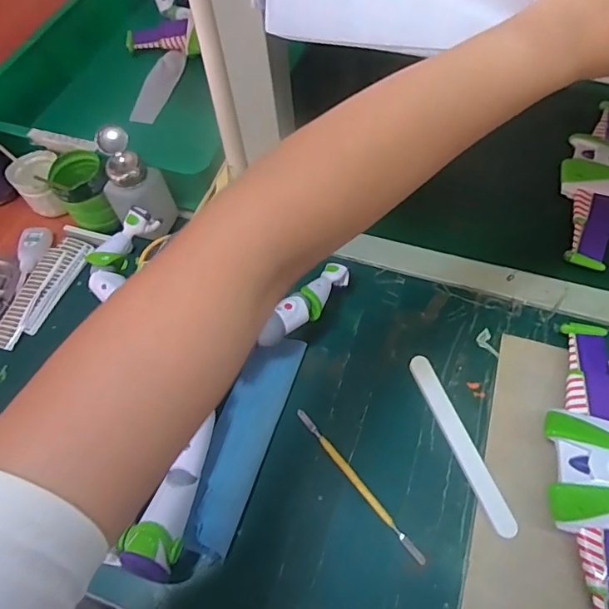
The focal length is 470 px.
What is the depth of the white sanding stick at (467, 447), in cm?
44.7
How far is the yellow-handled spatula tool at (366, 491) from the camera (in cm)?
43.3
